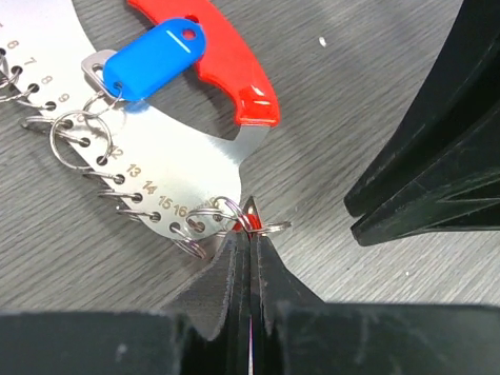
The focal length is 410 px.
Based on the photo, the length of the blue tag @ (x=157, y=57) is estimated at 4.8 cm.
The range from the camera to the blue tag @ (x=157, y=57) is 16.9 cm.
To grasp the blue tag @ (x=157, y=57), the gripper must open about 2.1 cm.
